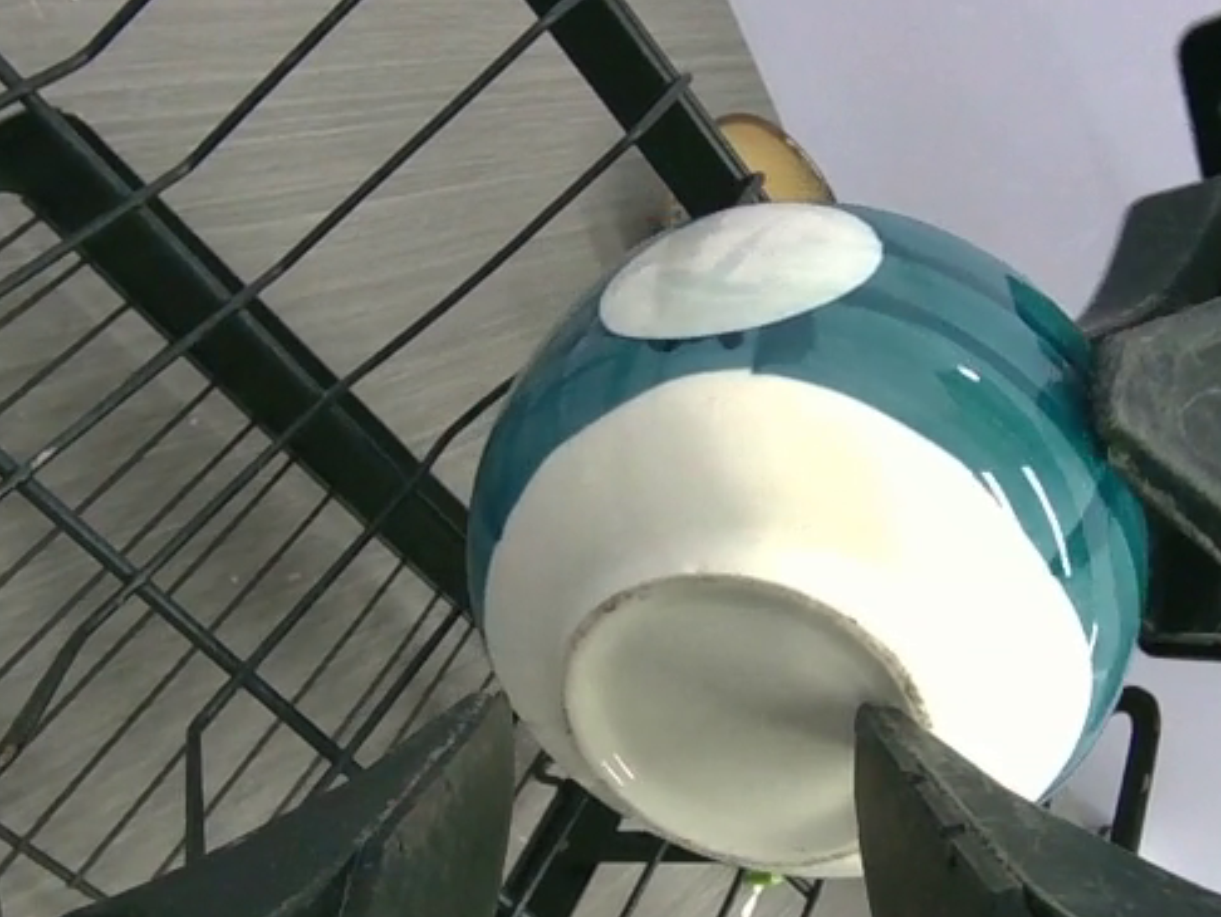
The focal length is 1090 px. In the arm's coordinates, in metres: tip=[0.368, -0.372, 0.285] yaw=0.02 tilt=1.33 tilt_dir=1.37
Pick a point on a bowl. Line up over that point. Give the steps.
Bowl: at (817, 453)
Where the gripper would land: (682, 714)
Gap right in the image ≈ -0.005 m (measured in the arm's xy plane; from this camera angle, the point appears right of the landing spot)
Gap up in the image ≈ 0.026 m
Image right, in the arm's axes = (cos(yaw), sin(yaw)) = (cos(0.02), sin(0.02)) = (1.000, 0.020)
Image up, in the arm's axes = (-sin(yaw), cos(yaw)) = (-0.020, 1.000)
Move = gap right * image right + gap up * image up = -0.005 * (1.000, 0.020) + 0.026 * (-0.020, 1.000) = (-0.006, 0.026) m
New position = tip + move = (0.368, -0.372) + (-0.006, 0.026) = (0.362, -0.346) m
Length of the move = sqrt((-0.006)^2 + 0.026^2) = 0.027 m
Lined up to begin with (within 0.02 m)? 0.027 >= 0.02, so no
